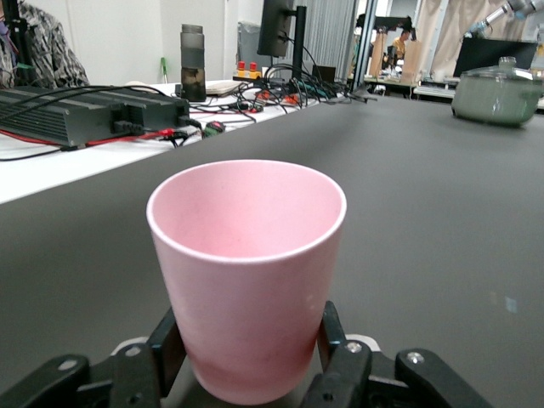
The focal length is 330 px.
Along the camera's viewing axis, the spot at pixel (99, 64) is 2215 mm out.
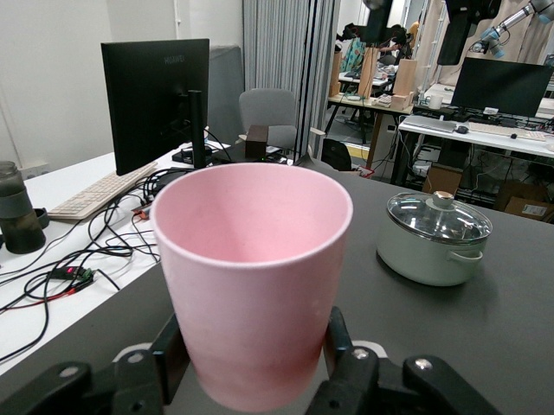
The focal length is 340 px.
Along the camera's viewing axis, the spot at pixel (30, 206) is 789 mm out.
